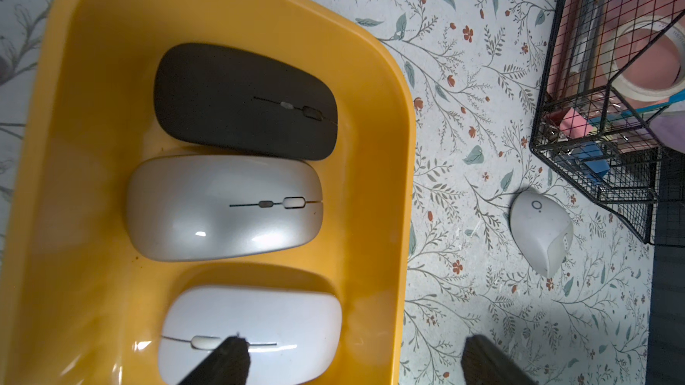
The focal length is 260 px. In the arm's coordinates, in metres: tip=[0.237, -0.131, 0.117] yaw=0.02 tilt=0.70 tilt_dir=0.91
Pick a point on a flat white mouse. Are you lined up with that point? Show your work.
Flat white mouse: pixel (263, 323)
Spot straight below the gripper: (294, 294)
Error right in the image ≈ -0.019 m
Error up in the image ≈ -0.014 m
Image right, in the arm's axes = (cos(yaw), sin(yaw)) = (cos(0.02), sin(0.02)) = (1.000, 0.020)
Image up, in the arm's axes = (-sin(yaw), cos(yaw)) = (-0.020, 1.000)
Move = error right * image right + error up * image up = -0.019 * (1.000, 0.020) + (-0.014) * (-0.020, 1.000) = (-0.019, -0.014) m
Goal = tip + move = (0.237, -0.131) + (-0.019, -0.014) = (0.218, -0.145) m
Distance to move = sqrt((-0.019)^2 + (-0.014)^2) = 0.024 m
Lined up (within 0.02 m)? 0.024 >= 0.02, so no
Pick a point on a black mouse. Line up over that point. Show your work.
Black mouse: pixel (242, 99)
Spot straight below the gripper: (294, 294)
Error right in the image ≈ -0.033 m
Error up in the image ≈ 0.111 m
Image right, in the arm's axes = (cos(yaw), sin(yaw)) = (cos(0.02), sin(0.02)) = (1.000, 0.020)
Image up, in the arm's axes = (-sin(yaw), cos(yaw)) = (-0.020, 1.000)
Move = error right * image right + error up * image up = -0.033 * (1.000, 0.020) + 0.111 * (-0.020, 1.000) = (-0.035, 0.110) m
Goal = tip + move = (0.237, -0.131) + (-0.035, 0.110) = (0.202, -0.021) m
Distance to move = sqrt((-0.035)^2 + 0.110^2) = 0.115 m
Lined up before moving (within 0.02 m)? 0.115 >= 0.02, so no
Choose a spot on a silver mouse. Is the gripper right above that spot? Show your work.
Silver mouse: pixel (223, 207)
Spot straight below the gripper: (294, 294)
Error right in the image ≈ -0.042 m
Error up in the image ≈ 0.051 m
Image right, in the arm's axes = (cos(yaw), sin(yaw)) = (cos(0.02), sin(0.02)) = (1.000, 0.020)
Image up, in the arm's axes = (-sin(yaw), cos(yaw)) = (-0.020, 1.000)
Move = error right * image right + error up * image up = -0.042 * (1.000, 0.020) + 0.051 * (-0.020, 1.000) = (-0.043, 0.050) m
Goal = tip + move = (0.237, -0.131) + (-0.043, 0.050) = (0.194, -0.081) m
Distance to move = sqrt((-0.043)^2 + 0.050^2) = 0.066 m
Lined up (within 0.02 m)? 0.066 >= 0.02, so no
